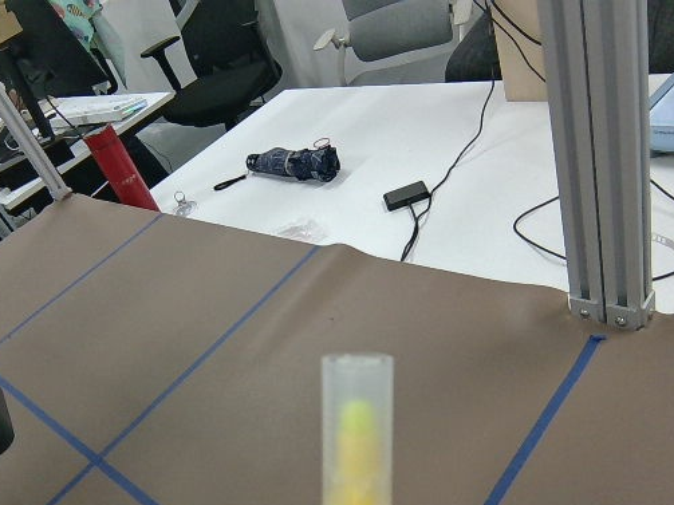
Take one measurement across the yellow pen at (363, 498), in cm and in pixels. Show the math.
Physical size ≈ 1.5 cm
Endpoints: (324, 498), (391, 498)
Apparent size = 391 - 324 = 67 px
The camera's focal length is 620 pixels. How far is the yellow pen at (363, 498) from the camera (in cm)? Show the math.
Distance from the camera = focal length · physical size / apparent size = 620 · 1.5 / 67 = 13.9 cm
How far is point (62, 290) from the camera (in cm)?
104.5
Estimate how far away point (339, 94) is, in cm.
156.8
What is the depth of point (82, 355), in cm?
86.4
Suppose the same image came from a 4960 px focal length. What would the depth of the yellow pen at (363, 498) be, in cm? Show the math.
Distance from the camera = focal length · physical size / apparent size = 4960 · 1.5 / 67 = 111.0 cm
